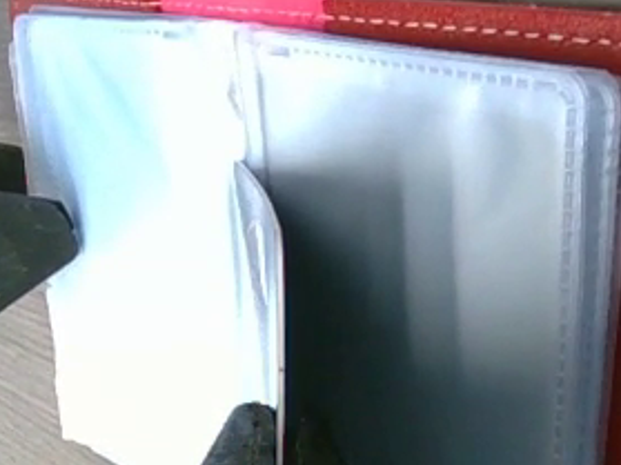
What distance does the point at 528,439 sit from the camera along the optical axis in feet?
0.38

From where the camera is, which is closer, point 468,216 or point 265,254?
point 468,216

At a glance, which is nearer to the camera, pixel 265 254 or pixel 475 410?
pixel 475 410

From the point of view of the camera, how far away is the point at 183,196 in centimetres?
16.9

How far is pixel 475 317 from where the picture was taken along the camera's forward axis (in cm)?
12.0

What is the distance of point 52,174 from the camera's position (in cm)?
20.2

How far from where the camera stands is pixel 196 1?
0.521ft

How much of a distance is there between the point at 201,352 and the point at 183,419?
0.060 feet

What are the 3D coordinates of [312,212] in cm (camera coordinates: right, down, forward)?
(0.0, -0.3, 14.2)

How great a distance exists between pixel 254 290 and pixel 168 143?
3.2 centimetres

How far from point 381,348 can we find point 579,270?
3.8 centimetres

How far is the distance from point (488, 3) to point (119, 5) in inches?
3.30

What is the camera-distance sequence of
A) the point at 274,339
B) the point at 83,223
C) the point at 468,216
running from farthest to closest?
the point at 83,223 → the point at 274,339 → the point at 468,216

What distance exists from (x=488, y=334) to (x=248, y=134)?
53 mm

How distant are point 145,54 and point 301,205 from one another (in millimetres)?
44

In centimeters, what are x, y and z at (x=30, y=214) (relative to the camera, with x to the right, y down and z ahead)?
(-5.6, -0.3, 19.2)

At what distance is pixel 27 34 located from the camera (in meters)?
0.19

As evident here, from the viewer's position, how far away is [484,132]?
0.11 meters

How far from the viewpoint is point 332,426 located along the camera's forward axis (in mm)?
149

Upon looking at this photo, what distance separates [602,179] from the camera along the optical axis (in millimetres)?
102

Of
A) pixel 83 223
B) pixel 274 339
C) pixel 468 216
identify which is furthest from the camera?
pixel 83 223

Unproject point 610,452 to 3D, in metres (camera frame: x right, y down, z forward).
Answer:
(0.035, 0.026, 0.110)
